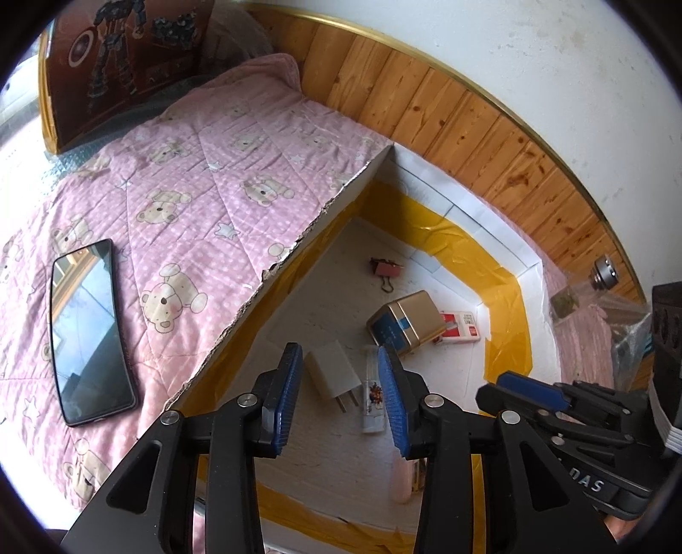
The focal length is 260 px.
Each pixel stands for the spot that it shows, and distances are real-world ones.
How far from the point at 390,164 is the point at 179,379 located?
27.7 cm

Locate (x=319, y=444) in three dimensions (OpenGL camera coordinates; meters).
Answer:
(-0.015, -0.127, -0.179)

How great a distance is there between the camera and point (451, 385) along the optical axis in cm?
24.9

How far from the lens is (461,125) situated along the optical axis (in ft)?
1.506

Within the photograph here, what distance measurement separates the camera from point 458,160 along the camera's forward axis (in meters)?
0.523

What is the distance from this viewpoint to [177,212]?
0.243 m

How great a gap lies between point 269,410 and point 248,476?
0.083 feet

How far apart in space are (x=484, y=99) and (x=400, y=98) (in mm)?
188

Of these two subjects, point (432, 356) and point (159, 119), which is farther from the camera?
point (159, 119)

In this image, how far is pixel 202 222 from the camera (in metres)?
0.248

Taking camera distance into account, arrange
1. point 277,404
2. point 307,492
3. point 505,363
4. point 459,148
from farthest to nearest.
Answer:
point 459,148 → point 505,363 → point 307,492 → point 277,404

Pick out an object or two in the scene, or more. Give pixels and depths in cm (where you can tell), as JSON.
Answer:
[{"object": "bed", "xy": [178, 200], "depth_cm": 25.2}, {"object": "phone", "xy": [87, 333]}]

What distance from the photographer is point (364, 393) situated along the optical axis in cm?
21.0

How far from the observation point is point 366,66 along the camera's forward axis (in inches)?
17.02

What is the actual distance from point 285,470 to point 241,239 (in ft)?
0.714

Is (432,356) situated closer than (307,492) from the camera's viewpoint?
No

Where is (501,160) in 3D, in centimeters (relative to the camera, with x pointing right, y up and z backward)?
(38.1, 28.2, -47.5)

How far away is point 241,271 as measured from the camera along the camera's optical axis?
237 millimetres
